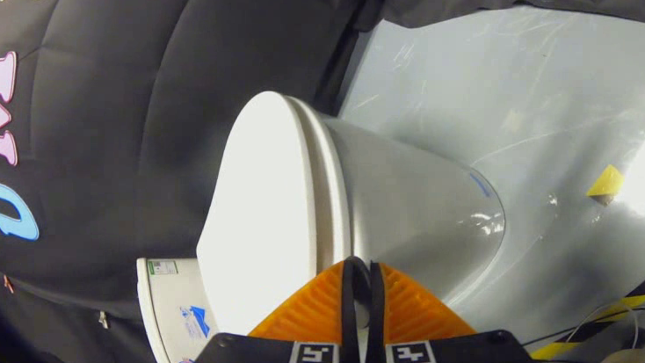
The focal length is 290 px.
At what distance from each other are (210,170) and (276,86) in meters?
0.33

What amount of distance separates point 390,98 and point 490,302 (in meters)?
0.61

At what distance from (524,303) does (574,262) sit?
0.13 meters

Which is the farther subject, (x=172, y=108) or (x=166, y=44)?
(x=172, y=108)

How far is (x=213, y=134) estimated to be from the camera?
2.373ft

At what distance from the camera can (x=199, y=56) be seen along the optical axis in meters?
0.57

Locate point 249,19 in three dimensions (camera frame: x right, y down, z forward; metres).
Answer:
(-0.188, -0.421, 0.558)

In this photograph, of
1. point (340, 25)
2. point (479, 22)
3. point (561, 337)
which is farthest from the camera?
point (340, 25)

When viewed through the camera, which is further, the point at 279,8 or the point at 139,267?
the point at 279,8

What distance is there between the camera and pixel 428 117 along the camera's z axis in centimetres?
61.1

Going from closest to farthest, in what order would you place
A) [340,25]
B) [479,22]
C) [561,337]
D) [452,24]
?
[561,337] < [479,22] < [452,24] < [340,25]

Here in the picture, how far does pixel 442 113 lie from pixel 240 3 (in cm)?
55.3

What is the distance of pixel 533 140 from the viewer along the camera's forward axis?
0.41 metres

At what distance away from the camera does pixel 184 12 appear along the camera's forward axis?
1.566ft

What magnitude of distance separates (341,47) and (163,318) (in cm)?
92.3

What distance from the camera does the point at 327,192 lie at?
0.21 meters

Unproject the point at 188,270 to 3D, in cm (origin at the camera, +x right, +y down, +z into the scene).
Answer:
(-28.5, 21.6, 53.5)

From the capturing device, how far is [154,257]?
0.92 meters

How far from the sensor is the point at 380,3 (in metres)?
0.72

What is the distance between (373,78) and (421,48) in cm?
18.2

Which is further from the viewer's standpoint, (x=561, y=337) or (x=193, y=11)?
(x=193, y=11)

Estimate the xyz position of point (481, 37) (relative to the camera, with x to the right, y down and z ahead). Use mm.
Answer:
(341, -360, 484)

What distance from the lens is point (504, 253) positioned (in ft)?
1.45
